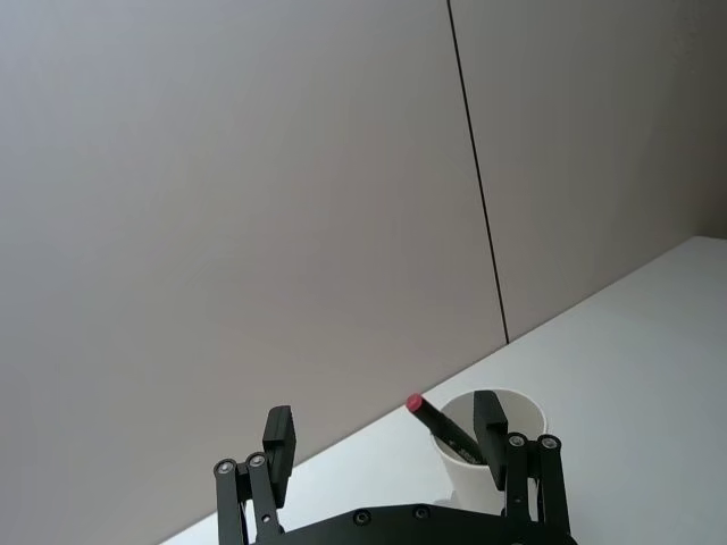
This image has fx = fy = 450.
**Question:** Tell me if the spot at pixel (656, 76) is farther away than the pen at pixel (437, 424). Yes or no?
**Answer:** Yes

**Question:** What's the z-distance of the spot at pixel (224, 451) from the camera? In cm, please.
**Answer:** 52.3cm

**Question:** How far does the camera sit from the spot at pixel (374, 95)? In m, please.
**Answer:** 0.490m

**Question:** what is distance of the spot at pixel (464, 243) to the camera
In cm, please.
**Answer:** 59.6cm

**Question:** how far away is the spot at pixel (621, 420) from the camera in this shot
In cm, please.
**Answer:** 46.1cm

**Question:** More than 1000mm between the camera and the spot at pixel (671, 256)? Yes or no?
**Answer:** No

